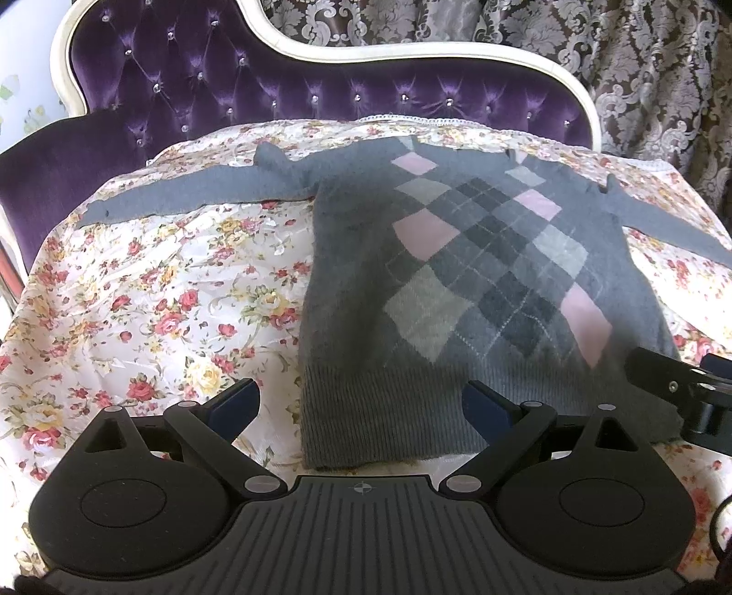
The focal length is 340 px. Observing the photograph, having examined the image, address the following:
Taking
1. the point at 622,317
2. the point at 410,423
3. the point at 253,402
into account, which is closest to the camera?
the point at 253,402

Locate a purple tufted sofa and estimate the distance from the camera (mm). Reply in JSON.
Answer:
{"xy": [274, 92], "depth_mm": 587}

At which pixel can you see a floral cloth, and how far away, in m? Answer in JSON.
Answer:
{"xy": [160, 298], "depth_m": 0.273}

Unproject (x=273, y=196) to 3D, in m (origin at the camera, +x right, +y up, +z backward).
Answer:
(-0.100, 0.127, -0.368)

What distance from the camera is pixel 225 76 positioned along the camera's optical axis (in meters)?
0.55

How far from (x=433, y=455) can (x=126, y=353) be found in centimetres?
23.0

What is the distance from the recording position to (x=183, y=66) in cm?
49.8

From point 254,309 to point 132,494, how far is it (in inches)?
8.33

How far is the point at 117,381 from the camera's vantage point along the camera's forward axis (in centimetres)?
19.3

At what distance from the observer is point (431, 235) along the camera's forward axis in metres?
0.29

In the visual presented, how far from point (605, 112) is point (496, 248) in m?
0.68

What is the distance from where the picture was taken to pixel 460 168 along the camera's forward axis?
41.8 centimetres

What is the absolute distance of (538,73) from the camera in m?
0.53

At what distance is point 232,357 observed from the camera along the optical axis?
224 mm

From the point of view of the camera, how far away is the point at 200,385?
0.21 meters

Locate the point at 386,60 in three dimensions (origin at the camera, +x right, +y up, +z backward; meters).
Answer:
(0.051, 0.498, -0.558)

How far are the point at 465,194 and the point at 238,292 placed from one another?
25.9 cm

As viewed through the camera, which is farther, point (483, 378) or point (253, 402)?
point (483, 378)

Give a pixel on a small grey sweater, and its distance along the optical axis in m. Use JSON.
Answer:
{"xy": [457, 274], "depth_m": 0.255}

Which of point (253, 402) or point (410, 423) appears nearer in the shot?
point (253, 402)
